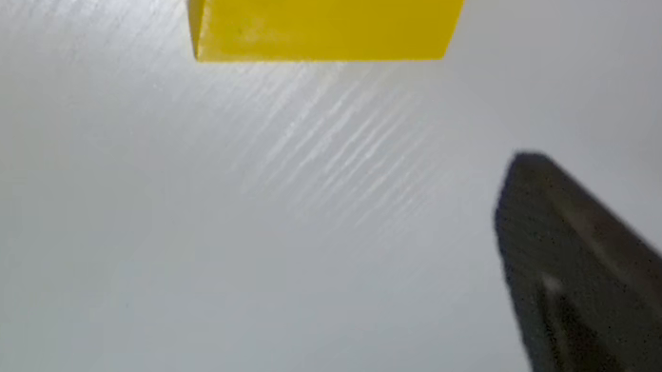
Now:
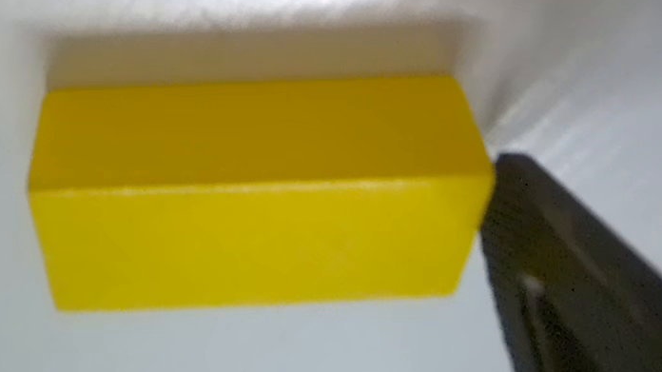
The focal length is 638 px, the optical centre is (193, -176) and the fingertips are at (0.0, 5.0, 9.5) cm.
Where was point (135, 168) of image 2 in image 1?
out of view
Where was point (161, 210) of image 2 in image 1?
out of view
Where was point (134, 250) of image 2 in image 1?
[264, 4]
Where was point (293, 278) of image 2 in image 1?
[352, 35]
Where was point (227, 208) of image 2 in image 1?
out of view
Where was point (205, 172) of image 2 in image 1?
out of view
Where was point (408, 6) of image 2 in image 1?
out of view
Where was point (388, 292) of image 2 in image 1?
[404, 56]
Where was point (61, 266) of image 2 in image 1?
[217, 16]
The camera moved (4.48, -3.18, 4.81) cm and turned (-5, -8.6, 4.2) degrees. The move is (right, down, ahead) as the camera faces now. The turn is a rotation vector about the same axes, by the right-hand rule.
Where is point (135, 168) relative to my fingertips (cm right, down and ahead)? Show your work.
In image 1: out of view, so can't triangulate
Estimated depth ≈ 8.1 cm
Right of the camera ≈ -0.7 cm
Down from the camera ≈ 4.1 cm
Offset = (right, down, depth) − fingertips = (-0.7, 4.1, 8.1) − (0.0, 5.0, 9.5) = (-0.7, -0.9, -1.4) cm
If I closed now, would that point be between the fingertips? maybe
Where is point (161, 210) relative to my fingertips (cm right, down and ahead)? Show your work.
In image 1: out of view, so can't triangulate
Estimated depth ≈ 8.1 cm
Right of the camera ≈ -0.4 cm
Down from the camera ≈ 4.6 cm
Offset = (right, down, depth) − fingertips = (-0.4, 4.6, 8.1) − (0.0, 5.0, 9.5) = (-0.4, -0.4, -1.4) cm
If I closed now, would that point be between the fingertips? maybe
